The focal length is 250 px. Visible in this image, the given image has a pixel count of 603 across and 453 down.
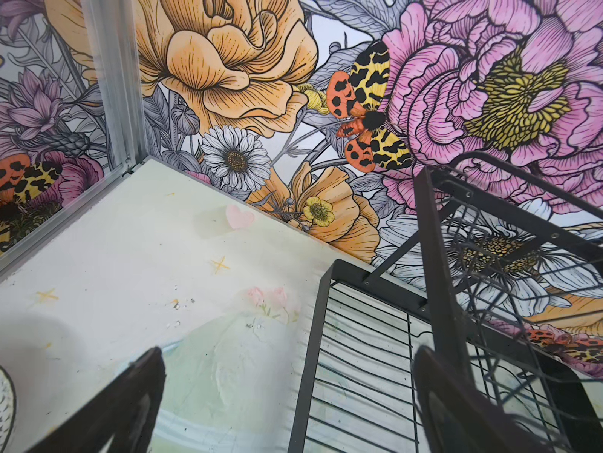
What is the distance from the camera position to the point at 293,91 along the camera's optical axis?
0.335 meters

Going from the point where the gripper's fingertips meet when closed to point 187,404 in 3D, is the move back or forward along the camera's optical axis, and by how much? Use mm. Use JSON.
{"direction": "forward", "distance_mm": 179}

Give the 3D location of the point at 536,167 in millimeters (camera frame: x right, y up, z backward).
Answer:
(286, 68, -323)

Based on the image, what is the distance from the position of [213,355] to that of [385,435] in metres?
0.233

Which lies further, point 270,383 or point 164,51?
point 164,51

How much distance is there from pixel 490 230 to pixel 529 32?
240 millimetres

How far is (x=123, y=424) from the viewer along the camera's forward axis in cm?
7.2

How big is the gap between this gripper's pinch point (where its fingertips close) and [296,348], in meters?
0.275

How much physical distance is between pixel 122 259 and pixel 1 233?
151 mm

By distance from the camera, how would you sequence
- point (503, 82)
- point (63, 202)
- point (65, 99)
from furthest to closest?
point (63, 202)
point (65, 99)
point (503, 82)

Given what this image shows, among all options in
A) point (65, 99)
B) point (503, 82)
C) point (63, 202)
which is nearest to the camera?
point (503, 82)

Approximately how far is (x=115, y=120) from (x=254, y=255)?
1.007ft

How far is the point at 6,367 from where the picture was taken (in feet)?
0.779

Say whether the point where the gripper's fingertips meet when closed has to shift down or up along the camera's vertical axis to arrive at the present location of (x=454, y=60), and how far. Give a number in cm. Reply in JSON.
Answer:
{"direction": "up", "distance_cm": 21.4}

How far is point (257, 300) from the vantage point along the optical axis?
367 mm

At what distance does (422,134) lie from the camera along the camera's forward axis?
330 mm

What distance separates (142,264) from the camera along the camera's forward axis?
1.108 ft

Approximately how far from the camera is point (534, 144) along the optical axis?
1.009 ft

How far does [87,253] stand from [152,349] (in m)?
0.325

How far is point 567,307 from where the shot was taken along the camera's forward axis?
0.454 metres

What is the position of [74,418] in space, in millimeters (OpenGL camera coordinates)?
(-57, -45, -63)

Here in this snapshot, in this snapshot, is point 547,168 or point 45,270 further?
point 547,168

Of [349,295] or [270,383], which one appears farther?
[349,295]

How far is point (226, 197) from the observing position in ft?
1.499

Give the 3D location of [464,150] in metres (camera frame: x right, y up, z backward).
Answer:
(0.206, 0.091, -0.331)

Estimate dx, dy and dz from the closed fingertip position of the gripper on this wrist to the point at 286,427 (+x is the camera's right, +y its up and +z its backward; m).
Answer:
(-0.012, -0.166, -0.201)

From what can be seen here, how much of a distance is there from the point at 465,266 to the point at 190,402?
45.1 cm
